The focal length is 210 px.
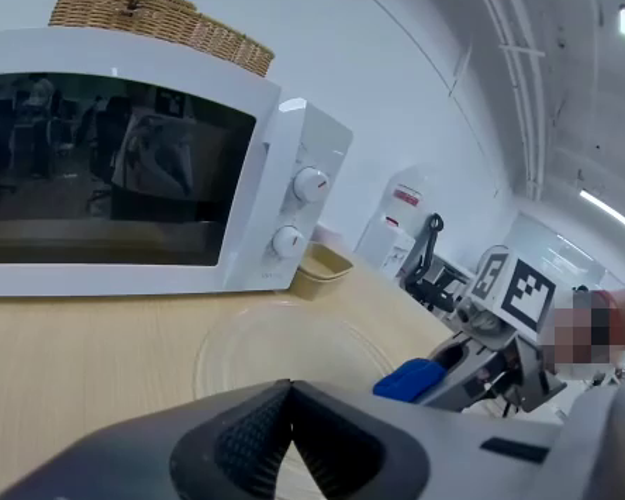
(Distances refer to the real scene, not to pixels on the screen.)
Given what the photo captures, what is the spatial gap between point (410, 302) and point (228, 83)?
0.609 metres

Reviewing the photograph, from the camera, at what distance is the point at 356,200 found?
153.8cm

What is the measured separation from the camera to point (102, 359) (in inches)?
4.70

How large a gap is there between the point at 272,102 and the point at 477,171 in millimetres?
3158

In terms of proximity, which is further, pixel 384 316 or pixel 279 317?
pixel 384 316

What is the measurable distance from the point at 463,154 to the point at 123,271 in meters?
2.818

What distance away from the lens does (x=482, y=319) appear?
185 mm

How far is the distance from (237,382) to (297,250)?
6.76 inches

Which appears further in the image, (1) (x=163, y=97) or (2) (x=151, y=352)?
(2) (x=151, y=352)

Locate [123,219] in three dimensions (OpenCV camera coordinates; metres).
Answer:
(-0.173, -0.034, 0.153)

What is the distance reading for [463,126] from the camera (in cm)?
181.8

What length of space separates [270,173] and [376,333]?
0.999 feet

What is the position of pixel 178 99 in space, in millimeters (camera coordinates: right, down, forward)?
(-105, -128, 138)

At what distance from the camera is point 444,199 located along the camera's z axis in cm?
217.8

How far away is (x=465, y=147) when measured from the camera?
77.95 inches

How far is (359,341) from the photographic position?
0.308 meters

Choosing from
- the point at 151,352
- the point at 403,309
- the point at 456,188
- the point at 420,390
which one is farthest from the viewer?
the point at 456,188

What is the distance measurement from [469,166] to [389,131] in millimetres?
1520

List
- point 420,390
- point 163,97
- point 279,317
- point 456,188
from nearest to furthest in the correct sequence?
point 163,97 → point 420,390 → point 279,317 → point 456,188

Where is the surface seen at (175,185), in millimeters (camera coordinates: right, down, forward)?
(-126, -63, 172)

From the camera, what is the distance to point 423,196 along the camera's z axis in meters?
1.535

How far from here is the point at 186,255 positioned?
209 millimetres

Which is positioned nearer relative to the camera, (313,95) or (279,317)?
(279,317)
